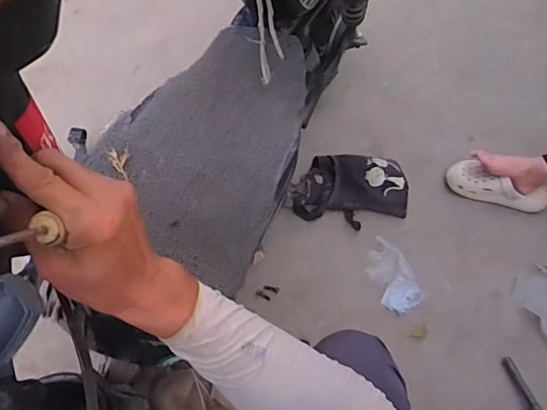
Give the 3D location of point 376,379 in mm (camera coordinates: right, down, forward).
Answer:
(112, 190, 516)

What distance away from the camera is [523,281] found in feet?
3.556

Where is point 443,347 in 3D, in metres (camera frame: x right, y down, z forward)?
(0.359, 0.302, 1.009)

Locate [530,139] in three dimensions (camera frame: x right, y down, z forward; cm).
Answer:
(63.4, -16.2, 118.3)

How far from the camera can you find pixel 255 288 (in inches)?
42.36

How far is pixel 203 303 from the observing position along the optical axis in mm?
387

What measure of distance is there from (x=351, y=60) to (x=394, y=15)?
0.395 m

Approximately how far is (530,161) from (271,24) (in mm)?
716

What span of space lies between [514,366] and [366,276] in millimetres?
347

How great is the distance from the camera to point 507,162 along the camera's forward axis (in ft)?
3.612

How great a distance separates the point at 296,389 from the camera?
1.297 feet

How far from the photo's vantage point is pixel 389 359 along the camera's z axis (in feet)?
1.758

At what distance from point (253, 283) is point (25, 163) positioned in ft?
2.661

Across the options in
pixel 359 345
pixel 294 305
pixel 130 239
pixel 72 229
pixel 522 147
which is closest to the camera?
pixel 72 229

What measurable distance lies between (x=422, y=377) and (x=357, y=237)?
0.341 meters

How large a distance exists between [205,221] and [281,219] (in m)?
0.485

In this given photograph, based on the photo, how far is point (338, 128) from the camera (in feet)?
4.435

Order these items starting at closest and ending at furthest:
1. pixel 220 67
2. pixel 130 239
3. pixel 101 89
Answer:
pixel 130 239 < pixel 220 67 < pixel 101 89

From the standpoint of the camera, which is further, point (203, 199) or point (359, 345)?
point (203, 199)

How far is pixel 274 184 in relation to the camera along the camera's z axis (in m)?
0.739

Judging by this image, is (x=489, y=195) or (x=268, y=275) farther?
(x=489, y=195)

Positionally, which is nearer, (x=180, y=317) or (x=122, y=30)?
(x=180, y=317)

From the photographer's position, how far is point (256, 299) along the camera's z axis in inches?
41.88
